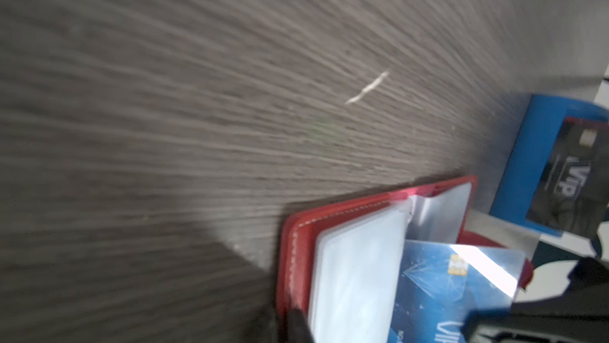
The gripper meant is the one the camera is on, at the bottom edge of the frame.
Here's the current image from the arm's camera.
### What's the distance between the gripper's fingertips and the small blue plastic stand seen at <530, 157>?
25.5 cm

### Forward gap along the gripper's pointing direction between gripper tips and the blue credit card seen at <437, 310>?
2.8 cm

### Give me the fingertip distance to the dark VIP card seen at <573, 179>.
27.3 cm

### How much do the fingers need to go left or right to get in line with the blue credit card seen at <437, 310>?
Right by 7.9 cm

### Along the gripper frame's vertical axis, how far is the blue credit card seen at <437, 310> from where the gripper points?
Down by 2.6 cm

